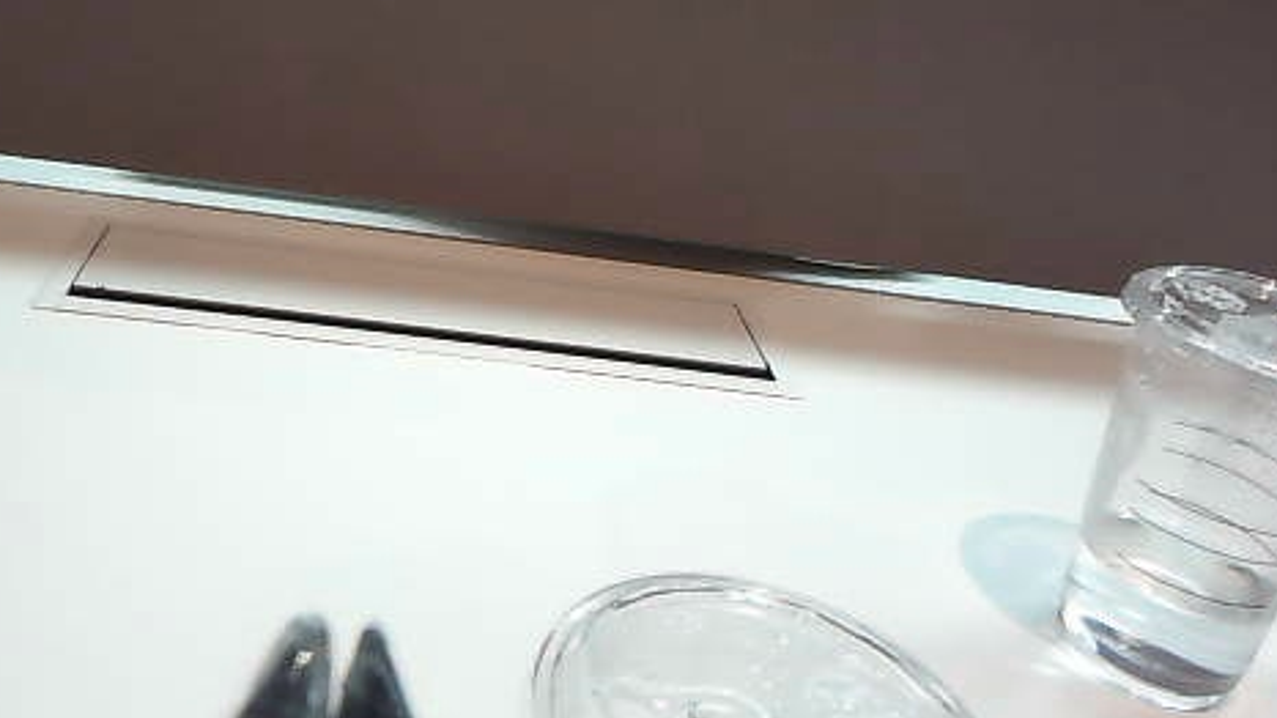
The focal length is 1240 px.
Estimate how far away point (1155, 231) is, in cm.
78.9
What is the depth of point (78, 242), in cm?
70.9
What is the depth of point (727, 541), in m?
0.530
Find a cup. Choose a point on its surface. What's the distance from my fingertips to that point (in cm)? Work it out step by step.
Where the fingertips would meet: pixel (340, 674), depth ≈ 9.5 cm
Cup: pixel (1196, 541), depth ≈ 45.2 cm
Forward = object depth - fingertip depth = 45.2 - 9.5 = 35.7 cm
Right of the fingertips ≈ 27.5 cm
Down from the fingertips ≈ 9.4 cm
Total distance = sqrt(forward^2 + right^2 + down^2) = sqrt(35.7^2 + 27.5^2 + 9.4^2) = 46.0 cm
